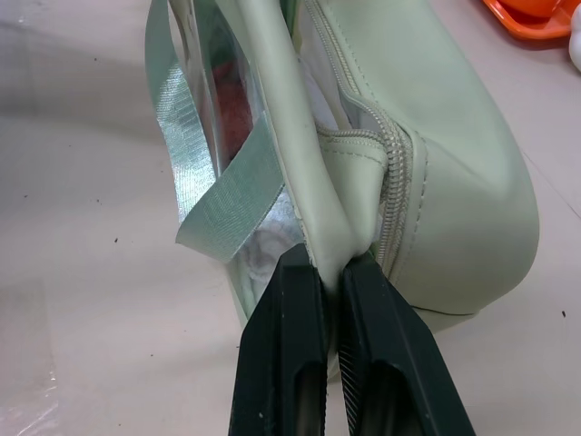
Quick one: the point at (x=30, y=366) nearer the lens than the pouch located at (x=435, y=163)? No
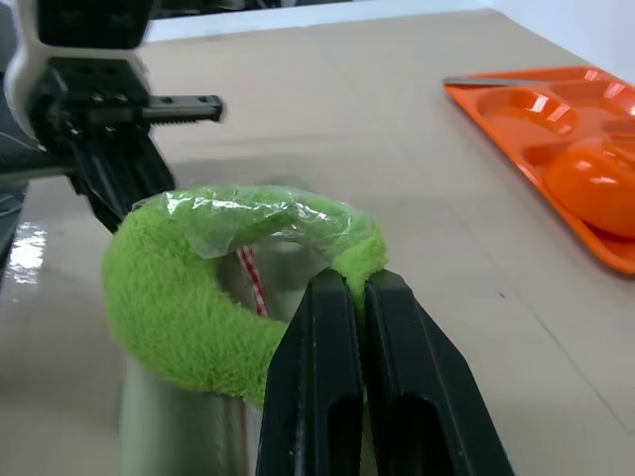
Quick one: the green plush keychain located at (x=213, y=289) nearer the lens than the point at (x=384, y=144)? Yes
